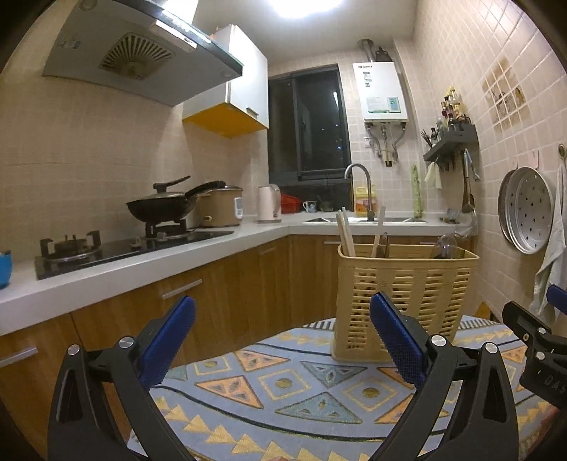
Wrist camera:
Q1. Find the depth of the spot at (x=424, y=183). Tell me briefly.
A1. The spot at (x=424, y=183) sits about 4.2 feet away.

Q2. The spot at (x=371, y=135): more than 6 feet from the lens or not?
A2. nope

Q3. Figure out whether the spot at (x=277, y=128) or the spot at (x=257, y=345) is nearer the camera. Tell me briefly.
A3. the spot at (x=257, y=345)

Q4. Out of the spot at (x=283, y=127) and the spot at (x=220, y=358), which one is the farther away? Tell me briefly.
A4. I think the spot at (x=283, y=127).

